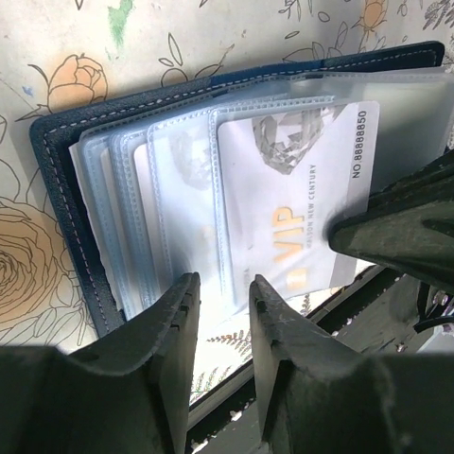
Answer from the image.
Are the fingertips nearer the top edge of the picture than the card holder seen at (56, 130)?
no
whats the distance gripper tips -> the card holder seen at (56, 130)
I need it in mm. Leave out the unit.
75
